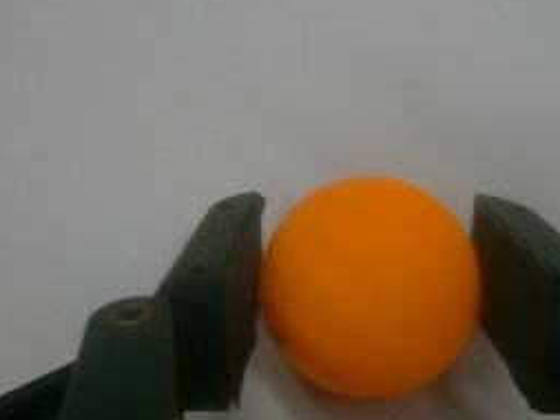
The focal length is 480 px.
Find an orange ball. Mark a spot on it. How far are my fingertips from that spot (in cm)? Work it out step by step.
Where the fingertips would meet: pixel (360, 224), depth ≈ 11.2 cm
Orange ball: pixel (370, 268), depth ≈ 7.5 cm
Forward = object depth − fingertip depth = 7.5 − 11.2 = -3.7 cm
Right of the fingertips ≈ -0.1 cm
Down from the fingertips ≈ 0.5 cm
Distance = √(forward² + right² + down²) = √((-3.7)² + (-0.1)² + 0.5²) = 3.7 cm
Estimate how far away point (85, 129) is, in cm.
13.9
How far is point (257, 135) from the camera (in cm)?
13.8
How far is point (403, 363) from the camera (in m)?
0.075
